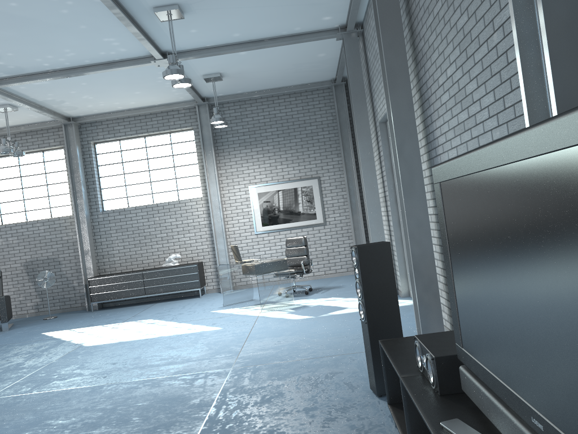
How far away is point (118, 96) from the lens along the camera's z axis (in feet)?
30.6

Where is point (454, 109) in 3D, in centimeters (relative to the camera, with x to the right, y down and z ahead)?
(121, -79, 366)

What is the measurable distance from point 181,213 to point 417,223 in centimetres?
695

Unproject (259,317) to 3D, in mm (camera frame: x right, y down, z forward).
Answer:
(-415, 1403, 7009)

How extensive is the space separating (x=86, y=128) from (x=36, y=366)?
241 inches

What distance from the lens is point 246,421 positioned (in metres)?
3.32

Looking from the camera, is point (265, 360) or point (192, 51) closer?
point (265, 360)

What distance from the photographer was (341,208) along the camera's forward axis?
34.1 ft

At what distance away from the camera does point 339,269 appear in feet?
34.0

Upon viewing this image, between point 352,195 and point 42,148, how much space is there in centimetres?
661

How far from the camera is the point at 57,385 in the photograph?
4.86 meters

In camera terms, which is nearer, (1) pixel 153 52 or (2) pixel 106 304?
(1) pixel 153 52

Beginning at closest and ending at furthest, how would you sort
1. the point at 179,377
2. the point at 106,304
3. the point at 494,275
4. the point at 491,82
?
the point at 494,275 → the point at 491,82 → the point at 179,377 → the point at 106,304

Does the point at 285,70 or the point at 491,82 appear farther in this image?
the point at 285,70

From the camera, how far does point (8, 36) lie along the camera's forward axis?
6.18 metres

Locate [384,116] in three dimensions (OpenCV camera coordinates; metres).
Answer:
(1.27, -1.33, 6.65)

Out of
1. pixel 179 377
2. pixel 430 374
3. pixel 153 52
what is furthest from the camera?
pixel 153 52

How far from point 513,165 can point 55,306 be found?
11.1m

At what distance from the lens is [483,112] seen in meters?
3.10

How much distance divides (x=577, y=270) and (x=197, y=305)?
8.45m

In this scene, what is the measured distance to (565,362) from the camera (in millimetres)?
1058

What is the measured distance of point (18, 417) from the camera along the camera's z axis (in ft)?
13.3

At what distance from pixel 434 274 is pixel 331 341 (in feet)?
4.38
